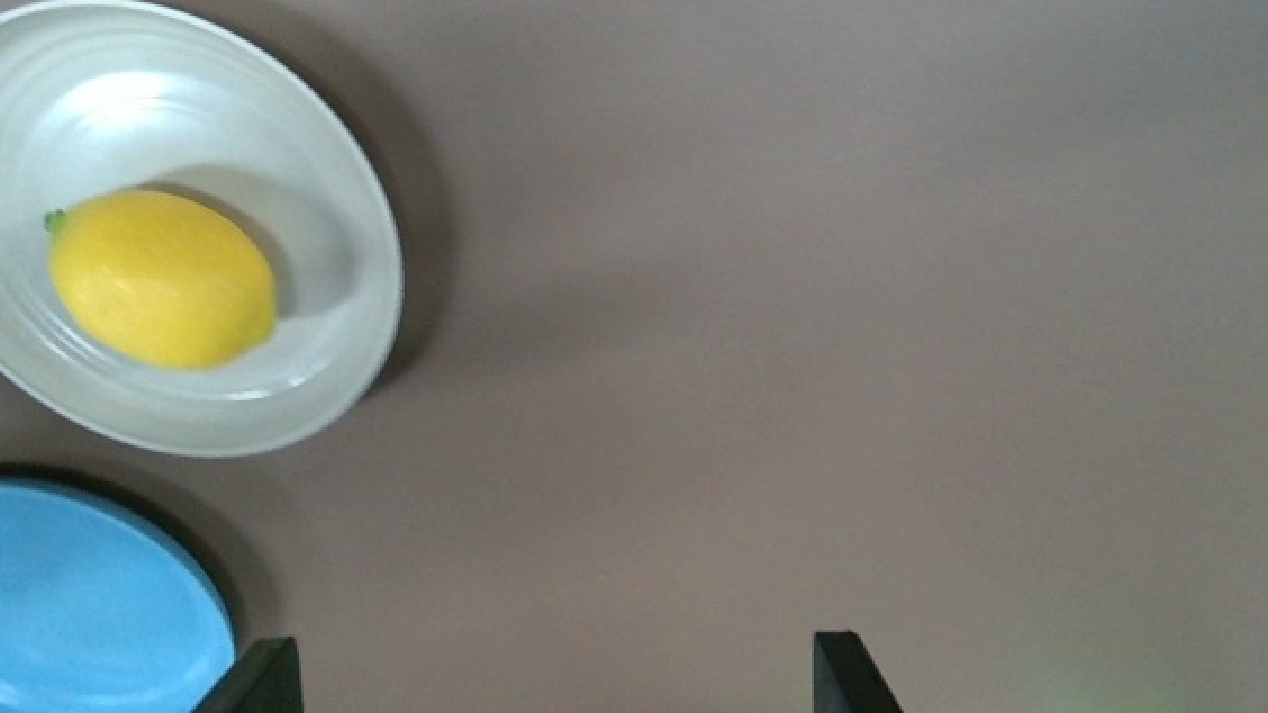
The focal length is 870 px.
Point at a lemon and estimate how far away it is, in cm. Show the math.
Pixel: (162, 277)
Edges: (164, 192), (164, 367)
Apparent span = 367 − 192 = 175 px
True span ≈ 6.8 cm
Depth = focal length × true span / apparent span = 870 × 6.8 / 175 = 33.8 cm
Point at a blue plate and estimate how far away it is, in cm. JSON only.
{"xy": [50, 615], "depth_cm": 47.8}
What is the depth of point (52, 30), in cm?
32.5
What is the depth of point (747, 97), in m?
0.344
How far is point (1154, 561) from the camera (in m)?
0.451
